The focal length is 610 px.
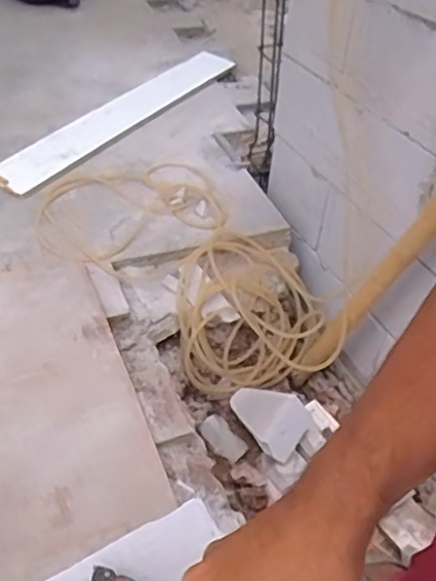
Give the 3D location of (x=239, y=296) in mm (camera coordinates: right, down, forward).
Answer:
(47, 12, 1389)

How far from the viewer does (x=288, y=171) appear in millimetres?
1673

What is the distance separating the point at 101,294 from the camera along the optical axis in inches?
49.21

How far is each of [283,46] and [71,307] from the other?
83.5cm

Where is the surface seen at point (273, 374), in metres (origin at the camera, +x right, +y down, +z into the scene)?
(0.130, 0.197, 1.458)

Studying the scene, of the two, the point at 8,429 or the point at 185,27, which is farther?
the point at 185,27

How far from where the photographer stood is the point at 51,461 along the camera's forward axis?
94.9cm

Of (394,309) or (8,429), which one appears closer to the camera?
(8,429)

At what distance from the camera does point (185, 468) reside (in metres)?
1.03

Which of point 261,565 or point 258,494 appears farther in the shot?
point 258,494

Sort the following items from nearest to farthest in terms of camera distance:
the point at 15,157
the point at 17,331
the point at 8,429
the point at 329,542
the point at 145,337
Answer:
the point at 329,542 < the point at 8,429 < the point at 17,331 < the point at 145,337 < the point at 15,157

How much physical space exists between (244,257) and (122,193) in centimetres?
34.8

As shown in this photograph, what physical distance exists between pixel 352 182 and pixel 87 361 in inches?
25.60

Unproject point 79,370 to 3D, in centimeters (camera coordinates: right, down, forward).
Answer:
(-25.2, 14.3, 109.7)

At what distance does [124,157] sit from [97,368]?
2.380ft

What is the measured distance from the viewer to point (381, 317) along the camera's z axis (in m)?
1.18

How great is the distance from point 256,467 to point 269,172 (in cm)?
84.8

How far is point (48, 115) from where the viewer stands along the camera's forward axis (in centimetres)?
179.9

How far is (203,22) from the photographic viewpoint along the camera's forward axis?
251.9 cm

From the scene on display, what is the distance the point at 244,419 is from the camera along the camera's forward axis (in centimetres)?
127.2

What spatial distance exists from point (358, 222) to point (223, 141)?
2.065 ft

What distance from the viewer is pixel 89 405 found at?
3.382 feet

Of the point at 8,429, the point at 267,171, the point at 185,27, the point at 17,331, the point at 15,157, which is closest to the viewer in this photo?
the point at 8,429
